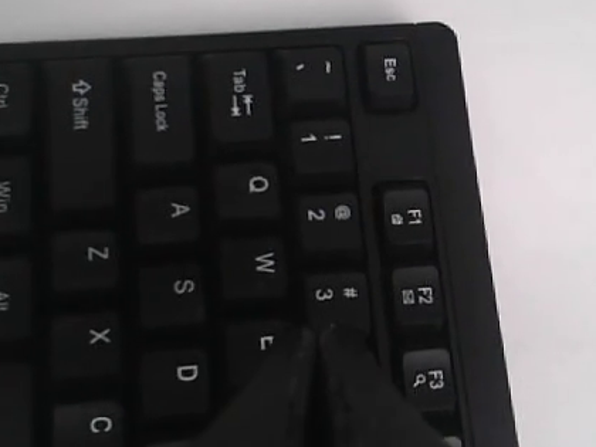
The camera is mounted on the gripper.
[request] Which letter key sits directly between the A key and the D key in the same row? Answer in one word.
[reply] S
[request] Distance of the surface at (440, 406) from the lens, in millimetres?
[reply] 158 millimetres
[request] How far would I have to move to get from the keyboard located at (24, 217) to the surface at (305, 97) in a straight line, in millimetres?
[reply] 72 millimetres
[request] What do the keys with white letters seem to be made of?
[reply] They seem to be made of black plastic.
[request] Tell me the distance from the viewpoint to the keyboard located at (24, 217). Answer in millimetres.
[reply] 162 millimetres
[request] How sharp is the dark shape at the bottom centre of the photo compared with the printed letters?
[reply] The dark shape is blurry and out of focus, while the printed letters are clear enough to read.
